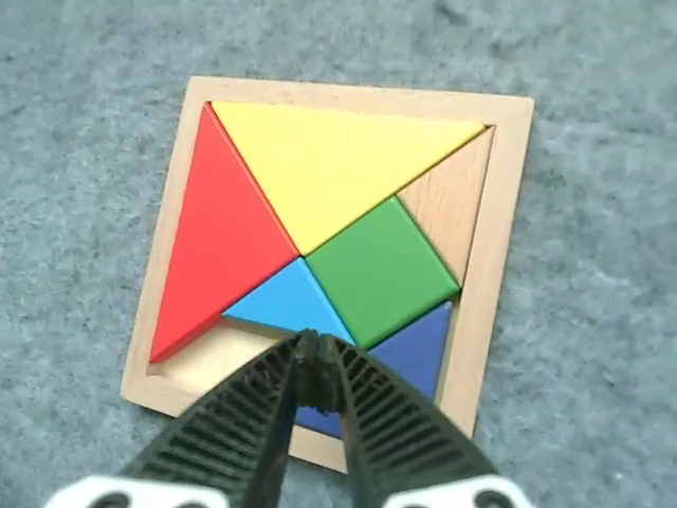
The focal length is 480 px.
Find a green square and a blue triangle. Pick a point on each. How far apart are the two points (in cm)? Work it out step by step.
Green square: pixel (382, 275), depth: about 14.4 cm
Blue triangle: pixel (290, 302), depth: about 15.3 cm
Gap across the image: about 3.0 cm
Depth gap = 15.3 - 14.4 = 0.9 cm
Straight-line distance = sqrt(gap across the image^2 + depth gap^2) = sqrt(3.0^2 + 0.9^2) = 3.1 cm
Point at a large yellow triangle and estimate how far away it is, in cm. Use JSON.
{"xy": [323, 164], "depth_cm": 15.4}
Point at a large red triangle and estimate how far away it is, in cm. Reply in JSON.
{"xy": [231, 242], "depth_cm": 16.2}
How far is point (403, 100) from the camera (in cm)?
14.9
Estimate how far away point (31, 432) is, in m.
0.192
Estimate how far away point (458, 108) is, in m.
0.144
